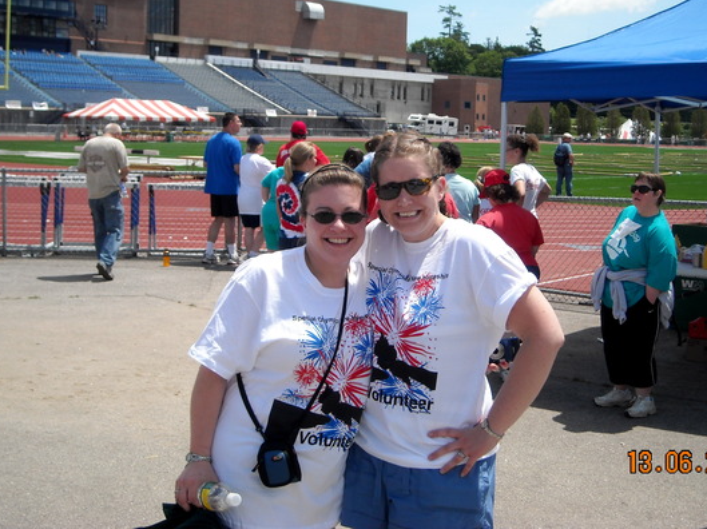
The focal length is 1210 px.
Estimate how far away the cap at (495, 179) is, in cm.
885.0
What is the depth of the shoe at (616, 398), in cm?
768.0
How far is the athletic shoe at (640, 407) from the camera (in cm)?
760.0
